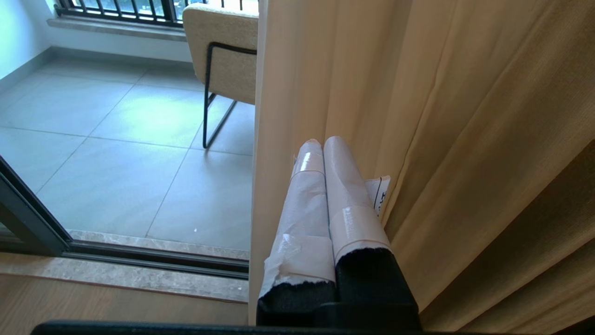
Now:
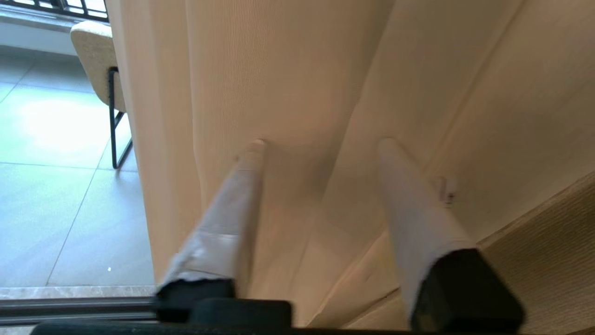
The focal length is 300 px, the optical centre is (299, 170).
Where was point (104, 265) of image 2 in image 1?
[191, 227]
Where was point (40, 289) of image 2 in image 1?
[140, 239]
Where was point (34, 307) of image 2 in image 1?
[136, 252]
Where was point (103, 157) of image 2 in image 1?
[195, 138]
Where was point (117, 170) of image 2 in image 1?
[206, 150]
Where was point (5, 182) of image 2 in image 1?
[121, 154]
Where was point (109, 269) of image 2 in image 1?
[195, 230]
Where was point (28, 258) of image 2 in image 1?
[133, 214]
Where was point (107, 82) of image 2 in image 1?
[206, 58]
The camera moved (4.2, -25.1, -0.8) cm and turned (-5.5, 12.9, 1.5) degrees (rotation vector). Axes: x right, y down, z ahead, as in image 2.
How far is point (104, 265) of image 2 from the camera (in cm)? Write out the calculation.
In image 1: (191, 227)
Lens distortion: small
With the camera's turn undone = (191, 227) rotated by (5.5, -12.9, -1.5) degrees = (110, 206)
Disparity in y = 206 - 265 = -59 px
Pixels from centre = 206 - 170 = 36 px
Depth = (focal length * move down - pixels from centre * move ahead) / disparity = (300 * (-25.1) - 36 * (-0.8)) / (-59) = (-7530 - (-28.8)) / (-59) = -7501.2 / (-59) = 127.1 cm
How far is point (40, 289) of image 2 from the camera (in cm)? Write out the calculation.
In image 1: (140, 239)
Lens distortion: small
With the camera's turn undone = (140, 239) rotated by (5.5, -12.9, -1.5) degrees = (46, 224)
Disparity in y = 224 - 289 = -65 px
Pixels from centre = 224 - 170 = 54 px
Depth = (focal length * move down - pixels from centre * move ahead) / disparity = (300 * (-25.1) - 54 * (-0.8)) / (-65) = (-7530 - (-43.2)) / (-65) = -7486.8 / (-65) = 115.2 cm
